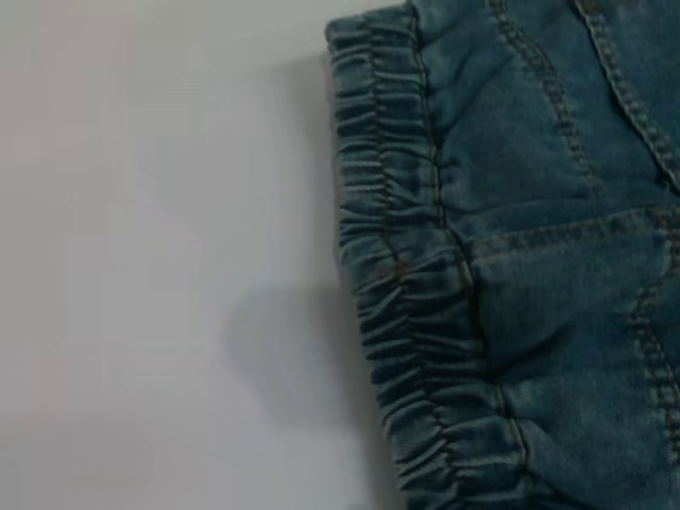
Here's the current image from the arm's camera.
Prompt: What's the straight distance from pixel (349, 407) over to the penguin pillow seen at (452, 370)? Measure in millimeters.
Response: no penguin pillow in this image

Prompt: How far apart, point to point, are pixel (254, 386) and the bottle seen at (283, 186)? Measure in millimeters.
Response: not in the image

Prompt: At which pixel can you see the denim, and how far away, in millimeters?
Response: (564, 277), 236 mm

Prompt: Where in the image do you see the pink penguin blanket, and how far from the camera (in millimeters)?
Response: pink penguin blanket not visible

